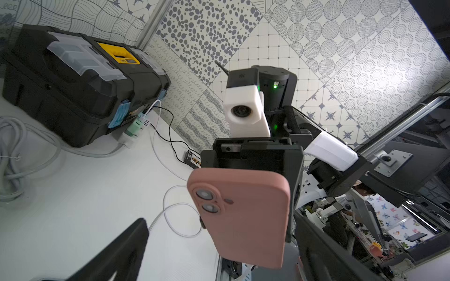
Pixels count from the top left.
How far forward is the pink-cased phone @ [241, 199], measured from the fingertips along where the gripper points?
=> around 1.9 centimeters
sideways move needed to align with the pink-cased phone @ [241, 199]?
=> 1.4 centimeters to the right
